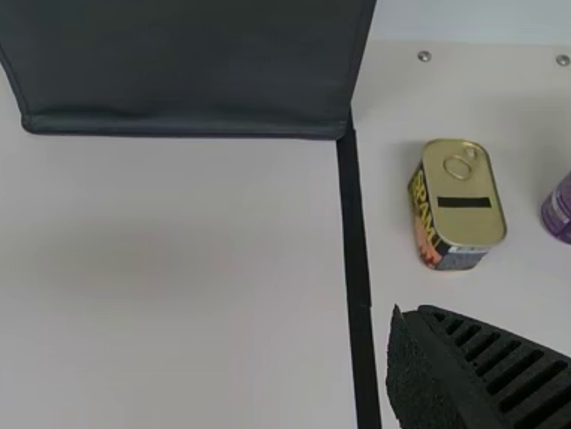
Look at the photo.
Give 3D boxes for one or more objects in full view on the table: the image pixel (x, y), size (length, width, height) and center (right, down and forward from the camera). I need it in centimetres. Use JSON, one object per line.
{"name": "rectangular gold tin can", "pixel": [455, 199], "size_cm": [10.5, 6.1, 4.9], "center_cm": [13.6, -0.2, 50.6]}

